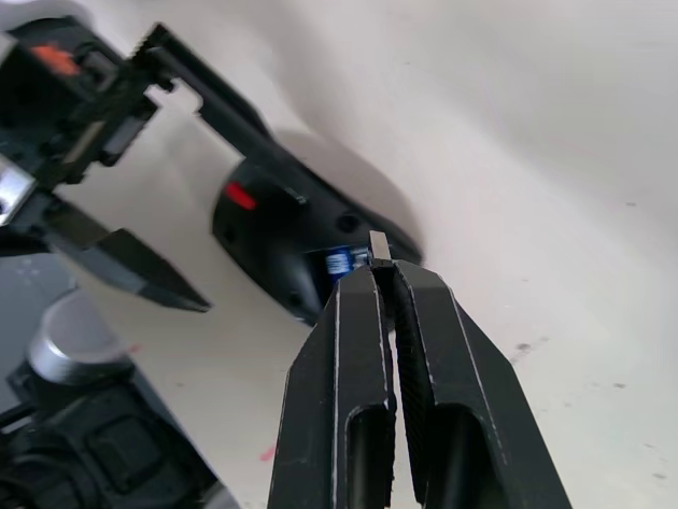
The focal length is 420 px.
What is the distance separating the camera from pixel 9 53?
0.128 meters

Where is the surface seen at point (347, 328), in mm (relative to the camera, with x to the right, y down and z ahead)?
(1, 12, 70)

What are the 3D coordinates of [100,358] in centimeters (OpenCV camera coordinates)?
(-22.9, 10.0, 39.7)

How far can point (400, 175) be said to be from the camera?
0.642 ft

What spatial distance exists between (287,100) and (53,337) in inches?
13.46

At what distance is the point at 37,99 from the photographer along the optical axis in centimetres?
13.7

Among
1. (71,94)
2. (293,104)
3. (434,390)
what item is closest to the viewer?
(434,390)

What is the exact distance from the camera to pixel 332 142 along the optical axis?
20.5 centimetres

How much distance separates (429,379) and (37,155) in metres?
0.155

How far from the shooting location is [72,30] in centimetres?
13.9

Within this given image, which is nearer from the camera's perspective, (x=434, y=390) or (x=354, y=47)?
(x=434, y=390)

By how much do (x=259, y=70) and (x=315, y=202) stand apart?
90 mm

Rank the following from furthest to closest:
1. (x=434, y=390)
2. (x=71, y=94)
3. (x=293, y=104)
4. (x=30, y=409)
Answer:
(x=30, y=409)
(x=293, y=104)
(x=71, y=94)
(x=434, y=390)

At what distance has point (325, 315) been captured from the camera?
7.5 centimetres

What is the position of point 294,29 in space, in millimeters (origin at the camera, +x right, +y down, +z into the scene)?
(-23, -114, 209)

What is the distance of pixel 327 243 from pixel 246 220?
1.57 inches

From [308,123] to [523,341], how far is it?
14.4cm

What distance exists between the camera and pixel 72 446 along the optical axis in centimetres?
33.8

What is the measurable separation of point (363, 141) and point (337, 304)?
14.0 cm

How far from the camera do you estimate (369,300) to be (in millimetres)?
76

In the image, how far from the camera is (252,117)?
0.550 ft

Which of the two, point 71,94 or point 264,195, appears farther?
point 264,195

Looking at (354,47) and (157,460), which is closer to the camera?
(354,47)
